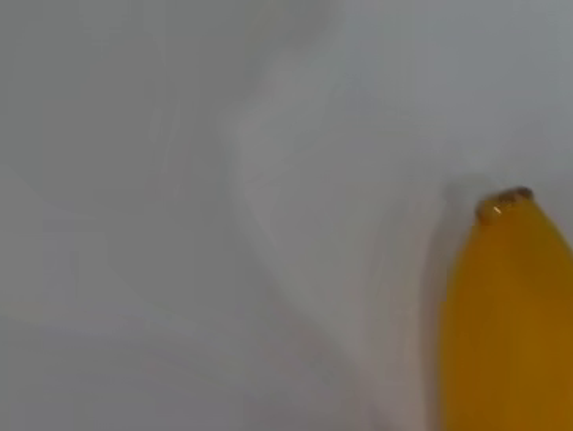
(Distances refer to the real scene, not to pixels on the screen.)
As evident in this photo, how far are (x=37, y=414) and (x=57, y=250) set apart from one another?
0.030 metres

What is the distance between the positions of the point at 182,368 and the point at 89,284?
2.3 centimetres

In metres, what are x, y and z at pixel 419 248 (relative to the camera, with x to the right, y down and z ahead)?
(0.028, 0.007, 0.204)

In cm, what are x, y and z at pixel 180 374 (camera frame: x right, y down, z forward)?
(-2.0, 3.1, 18.3)

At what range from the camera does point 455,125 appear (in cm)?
21.2

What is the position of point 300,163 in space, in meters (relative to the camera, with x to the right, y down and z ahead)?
(0.003, -0.011, 0.198)

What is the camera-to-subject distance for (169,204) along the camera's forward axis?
188 millimetres

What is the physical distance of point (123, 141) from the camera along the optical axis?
0.187 m

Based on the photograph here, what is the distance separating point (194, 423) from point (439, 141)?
3.17 inches

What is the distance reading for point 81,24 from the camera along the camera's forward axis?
7.38 inches

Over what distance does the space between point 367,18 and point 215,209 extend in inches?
2.13

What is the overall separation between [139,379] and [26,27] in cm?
6.8

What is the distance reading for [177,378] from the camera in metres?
0.183

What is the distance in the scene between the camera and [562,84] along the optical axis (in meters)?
0.224

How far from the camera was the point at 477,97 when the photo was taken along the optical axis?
215 millimetres

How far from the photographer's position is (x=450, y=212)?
0.683ft

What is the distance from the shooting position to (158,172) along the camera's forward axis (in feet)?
0.617
